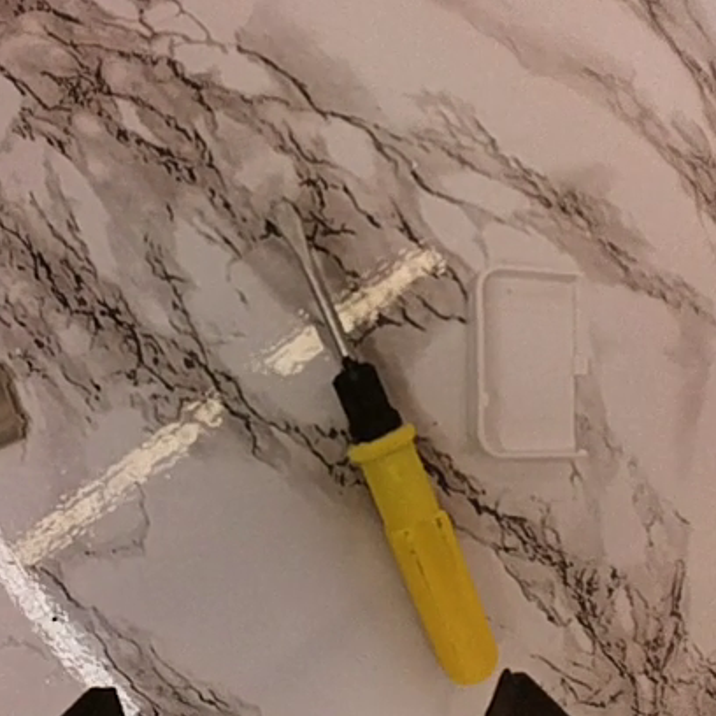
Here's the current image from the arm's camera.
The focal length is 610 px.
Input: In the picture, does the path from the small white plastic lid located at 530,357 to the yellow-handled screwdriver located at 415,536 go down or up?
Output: down
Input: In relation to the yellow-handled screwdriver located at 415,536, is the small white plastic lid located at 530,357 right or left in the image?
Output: right
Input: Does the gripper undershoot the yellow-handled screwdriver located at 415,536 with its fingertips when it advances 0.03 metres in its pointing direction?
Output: yes
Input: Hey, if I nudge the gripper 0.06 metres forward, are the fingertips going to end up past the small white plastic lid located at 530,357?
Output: no
